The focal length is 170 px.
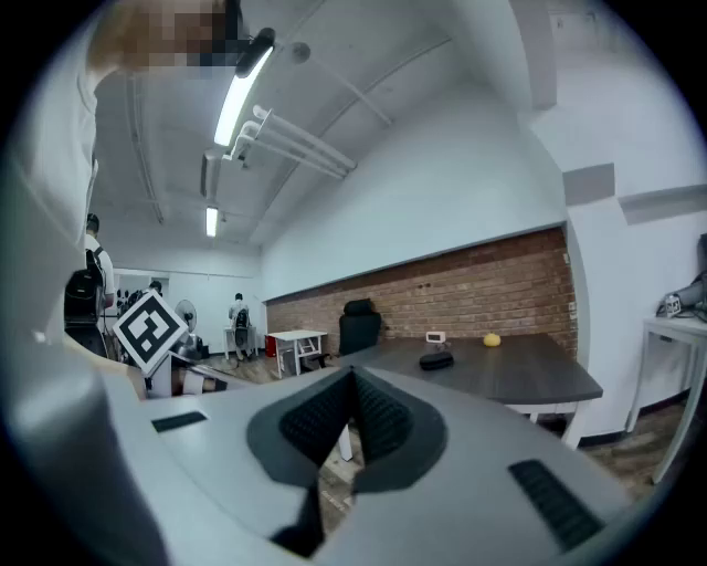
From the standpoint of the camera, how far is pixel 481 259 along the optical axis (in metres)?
1.042

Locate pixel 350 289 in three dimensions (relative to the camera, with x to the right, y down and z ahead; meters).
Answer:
(-0.069, 0.057, 1.969)

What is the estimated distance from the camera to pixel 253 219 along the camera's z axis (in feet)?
10.995

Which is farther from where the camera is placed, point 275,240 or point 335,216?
point 275,240

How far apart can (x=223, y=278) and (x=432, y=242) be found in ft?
15.602

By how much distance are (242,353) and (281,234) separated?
2.855m

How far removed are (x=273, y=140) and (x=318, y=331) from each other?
8.559ft

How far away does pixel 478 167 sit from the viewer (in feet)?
3.019

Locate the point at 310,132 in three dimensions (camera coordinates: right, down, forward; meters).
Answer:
(-0.564, -1.887, 1.595)

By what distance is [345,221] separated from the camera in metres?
1.913

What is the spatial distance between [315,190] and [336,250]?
53.20 inches

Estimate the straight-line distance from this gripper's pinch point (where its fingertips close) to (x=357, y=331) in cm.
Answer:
156.9

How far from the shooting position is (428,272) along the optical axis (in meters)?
1.330

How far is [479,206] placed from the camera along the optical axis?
0.940 meters

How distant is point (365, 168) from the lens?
5.728 ft

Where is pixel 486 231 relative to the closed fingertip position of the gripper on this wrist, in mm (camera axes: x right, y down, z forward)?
(870, -404, 806)

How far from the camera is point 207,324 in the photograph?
317.1cm

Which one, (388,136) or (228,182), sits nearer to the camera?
(388,136)

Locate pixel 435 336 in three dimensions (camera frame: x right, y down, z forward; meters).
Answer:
(0.574, 0.379, 1.111)

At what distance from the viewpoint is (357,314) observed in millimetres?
1688

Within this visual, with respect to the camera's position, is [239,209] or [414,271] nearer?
[414,271]

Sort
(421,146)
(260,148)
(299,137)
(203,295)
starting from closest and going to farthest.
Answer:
1. (421,146)
2. (299,137)
3. (260,148)
4. (203,295)

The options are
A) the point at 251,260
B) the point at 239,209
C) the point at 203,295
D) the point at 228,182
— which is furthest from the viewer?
the point at 251,260

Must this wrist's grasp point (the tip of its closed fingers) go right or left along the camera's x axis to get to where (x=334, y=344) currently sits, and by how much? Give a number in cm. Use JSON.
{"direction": "left", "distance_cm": 28.7}

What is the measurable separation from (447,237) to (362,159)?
59.15 inches

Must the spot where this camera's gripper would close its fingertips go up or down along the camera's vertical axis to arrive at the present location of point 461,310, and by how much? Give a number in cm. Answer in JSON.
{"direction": "down", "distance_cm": 14.0}

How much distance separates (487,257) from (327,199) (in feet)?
6.906
